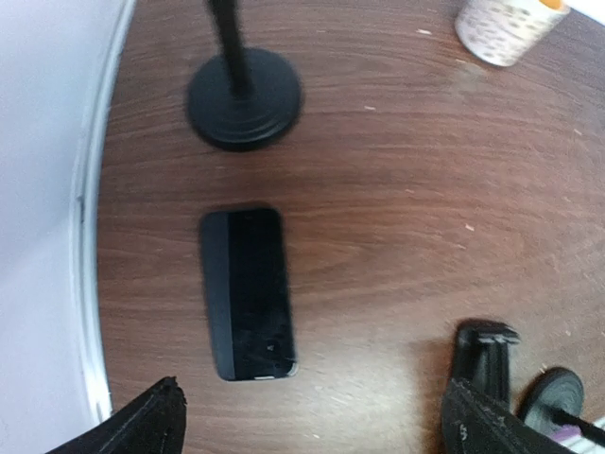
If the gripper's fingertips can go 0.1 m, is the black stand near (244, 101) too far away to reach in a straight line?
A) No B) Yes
B

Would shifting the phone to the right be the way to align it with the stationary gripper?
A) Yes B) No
A

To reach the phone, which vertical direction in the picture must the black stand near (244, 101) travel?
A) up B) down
B

